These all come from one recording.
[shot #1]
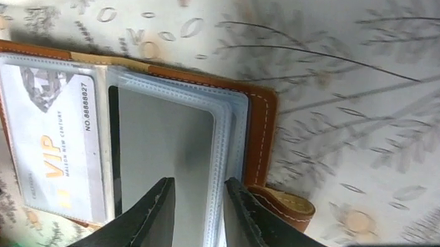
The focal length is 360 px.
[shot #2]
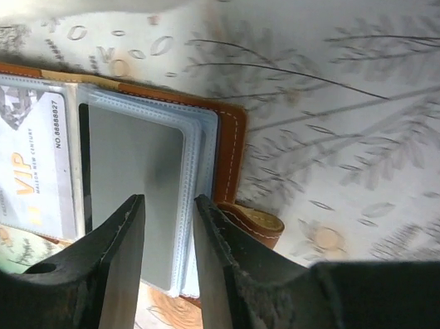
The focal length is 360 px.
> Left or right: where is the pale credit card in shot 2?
left
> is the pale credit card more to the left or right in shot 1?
left
